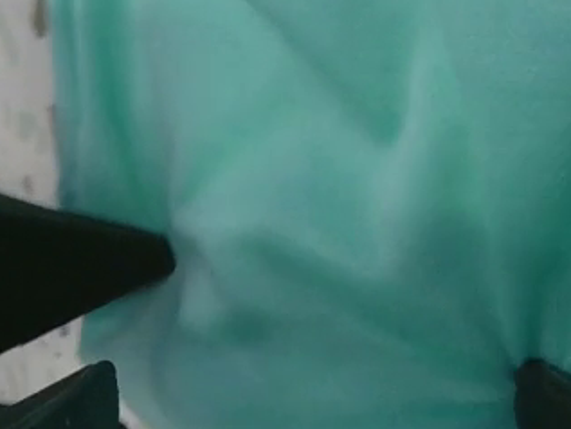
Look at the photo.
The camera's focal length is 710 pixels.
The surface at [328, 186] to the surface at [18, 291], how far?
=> roughly 0.12 m
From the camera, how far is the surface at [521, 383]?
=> Close to 0.14 m.
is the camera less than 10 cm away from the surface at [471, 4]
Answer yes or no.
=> no
